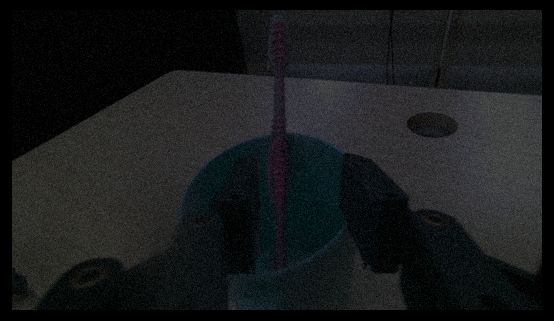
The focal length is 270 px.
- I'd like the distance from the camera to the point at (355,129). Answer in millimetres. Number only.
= 321
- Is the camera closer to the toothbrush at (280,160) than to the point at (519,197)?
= Yes.
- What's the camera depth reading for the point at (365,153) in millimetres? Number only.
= 286
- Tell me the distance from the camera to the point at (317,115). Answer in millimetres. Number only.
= 360
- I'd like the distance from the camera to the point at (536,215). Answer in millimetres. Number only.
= 198
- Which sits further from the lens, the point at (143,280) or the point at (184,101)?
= point at (184,101)
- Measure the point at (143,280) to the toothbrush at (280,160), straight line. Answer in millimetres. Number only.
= 102
